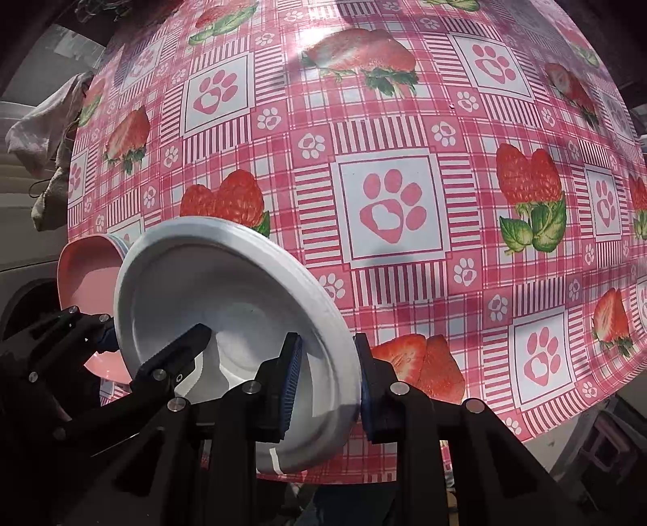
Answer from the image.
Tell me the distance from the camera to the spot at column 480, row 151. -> 16.1 cm
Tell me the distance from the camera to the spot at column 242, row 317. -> 13.5 cm
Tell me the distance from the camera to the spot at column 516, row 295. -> 17.0 cm
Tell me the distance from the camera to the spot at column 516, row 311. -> 17.1 cm
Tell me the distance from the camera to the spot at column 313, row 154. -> 17.8 cm
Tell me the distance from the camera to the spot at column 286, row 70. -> 17.1 cm
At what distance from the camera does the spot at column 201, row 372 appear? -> 13.3 cm
